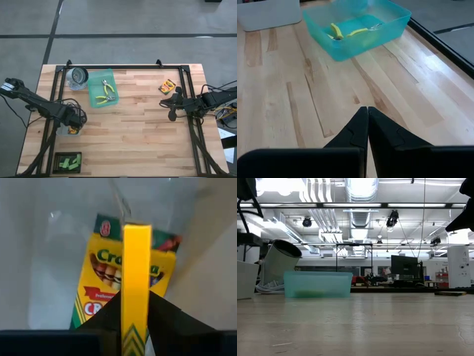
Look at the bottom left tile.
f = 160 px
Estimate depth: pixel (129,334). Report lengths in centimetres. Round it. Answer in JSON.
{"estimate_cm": 7}
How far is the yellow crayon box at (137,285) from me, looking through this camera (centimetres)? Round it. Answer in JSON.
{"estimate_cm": 7}
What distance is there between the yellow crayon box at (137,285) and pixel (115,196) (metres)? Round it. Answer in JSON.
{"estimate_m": 0.09}
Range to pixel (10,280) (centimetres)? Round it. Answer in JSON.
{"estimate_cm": 12}
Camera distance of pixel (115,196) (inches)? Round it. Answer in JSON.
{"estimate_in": 5}
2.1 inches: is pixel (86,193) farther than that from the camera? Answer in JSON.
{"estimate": true}
